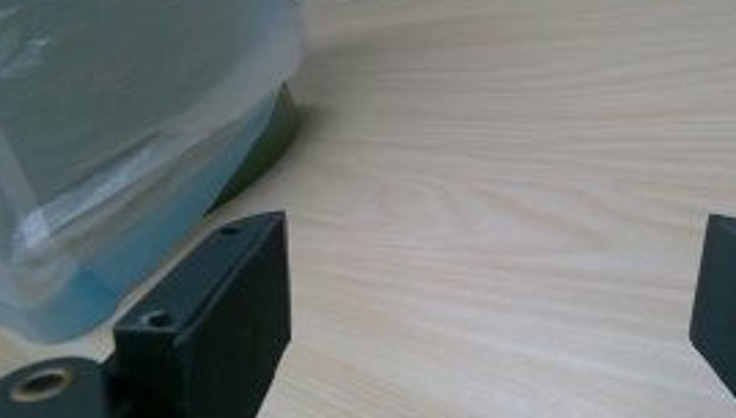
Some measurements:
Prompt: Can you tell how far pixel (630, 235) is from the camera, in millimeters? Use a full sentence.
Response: Pixel (630, 235) is at a depth of 192 mm.

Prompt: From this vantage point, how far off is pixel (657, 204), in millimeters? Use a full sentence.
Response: The camera sees pixel (657, 204) at a depth of 198 mm.

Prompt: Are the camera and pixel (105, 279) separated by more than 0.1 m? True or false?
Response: true

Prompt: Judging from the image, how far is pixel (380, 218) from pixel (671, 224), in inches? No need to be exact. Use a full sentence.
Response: The distance from pixel (380, 218) to pixel (671, 224) is 5 in.

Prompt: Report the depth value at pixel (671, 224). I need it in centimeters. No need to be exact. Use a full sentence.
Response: Looking through the camera, pixel (671, 224) is about 19 cm away.

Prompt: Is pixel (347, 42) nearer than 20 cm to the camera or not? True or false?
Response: false

